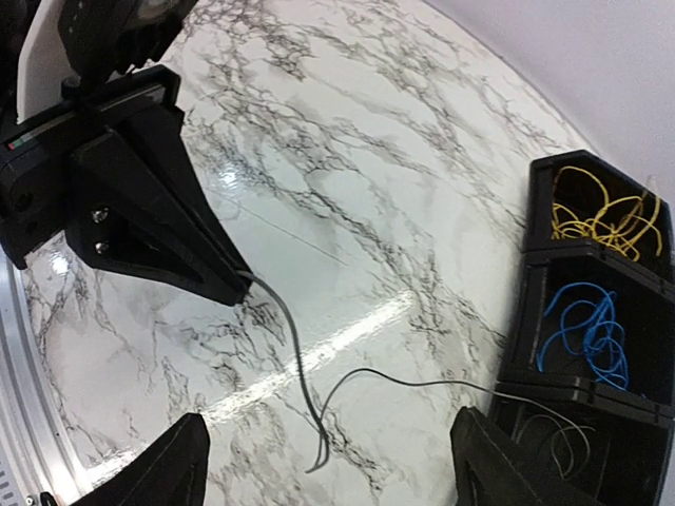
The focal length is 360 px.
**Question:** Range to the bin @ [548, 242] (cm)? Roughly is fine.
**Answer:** 28 centimeters from the camera.

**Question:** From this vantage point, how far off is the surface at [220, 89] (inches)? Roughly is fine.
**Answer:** Around 16 inches.

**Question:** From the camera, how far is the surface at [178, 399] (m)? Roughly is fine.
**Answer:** The depth is 0.26 meters.

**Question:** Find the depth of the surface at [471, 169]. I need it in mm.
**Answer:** It's about 372 millimeters away.

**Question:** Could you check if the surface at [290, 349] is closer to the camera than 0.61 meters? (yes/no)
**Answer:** Yes

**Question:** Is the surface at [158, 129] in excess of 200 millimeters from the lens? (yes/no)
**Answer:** No

